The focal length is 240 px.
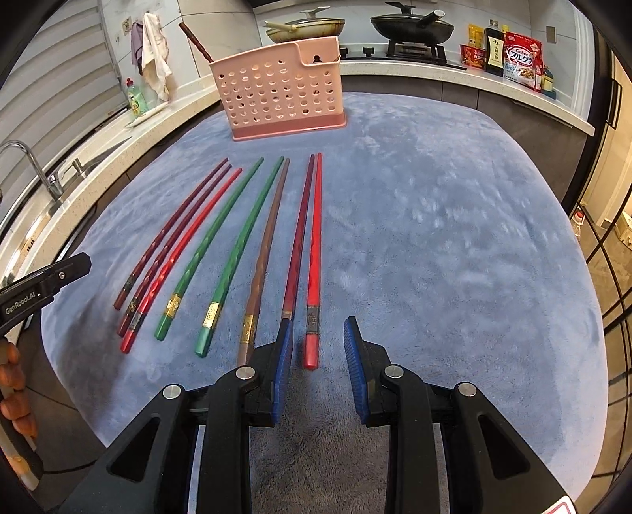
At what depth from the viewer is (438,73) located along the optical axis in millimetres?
472

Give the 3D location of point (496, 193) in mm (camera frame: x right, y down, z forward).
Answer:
(191, -77, 202)

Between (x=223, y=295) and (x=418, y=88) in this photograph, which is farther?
(x=418, y=88)

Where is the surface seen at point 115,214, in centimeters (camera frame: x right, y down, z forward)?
(-32.5, -8.3, 28.7)

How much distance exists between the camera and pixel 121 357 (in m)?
0.15

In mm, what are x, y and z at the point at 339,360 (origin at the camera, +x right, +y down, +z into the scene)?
(13, 55, 135)

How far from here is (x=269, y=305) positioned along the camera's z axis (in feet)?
0.53

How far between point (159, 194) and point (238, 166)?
0.415 feet

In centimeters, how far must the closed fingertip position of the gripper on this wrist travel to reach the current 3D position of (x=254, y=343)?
4.7

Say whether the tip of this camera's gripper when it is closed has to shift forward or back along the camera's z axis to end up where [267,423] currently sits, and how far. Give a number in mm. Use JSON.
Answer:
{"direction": "back", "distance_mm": 63}

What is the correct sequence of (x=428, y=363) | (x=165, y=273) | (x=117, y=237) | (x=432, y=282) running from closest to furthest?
1. (x=428, y=363)
2. (x=432, y=282)
3. (x=165, y=273)
4. (x=117, y=237)

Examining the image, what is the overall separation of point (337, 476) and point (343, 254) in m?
0.15

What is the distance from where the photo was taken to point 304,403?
0.12 metres

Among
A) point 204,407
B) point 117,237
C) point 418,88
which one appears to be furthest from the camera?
point 418,88

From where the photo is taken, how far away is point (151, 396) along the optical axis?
0.415 ft

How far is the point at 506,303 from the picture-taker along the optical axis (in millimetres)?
134

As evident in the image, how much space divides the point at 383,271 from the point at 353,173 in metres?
0.12

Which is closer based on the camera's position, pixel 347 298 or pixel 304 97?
pixel 347 298

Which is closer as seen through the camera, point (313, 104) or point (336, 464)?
point (336, 464)

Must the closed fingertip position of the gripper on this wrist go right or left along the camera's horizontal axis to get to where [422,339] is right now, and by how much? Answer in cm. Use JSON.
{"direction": "right", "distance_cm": 6.2}

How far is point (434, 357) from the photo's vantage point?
0.13 metres

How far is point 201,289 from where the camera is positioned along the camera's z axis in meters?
0.18

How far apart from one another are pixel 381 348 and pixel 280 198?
0.18 meters

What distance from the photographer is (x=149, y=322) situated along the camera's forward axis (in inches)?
6.47

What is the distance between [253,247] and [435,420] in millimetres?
175

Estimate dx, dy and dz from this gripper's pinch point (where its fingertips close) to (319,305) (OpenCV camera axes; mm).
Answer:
(0, -11, 29)
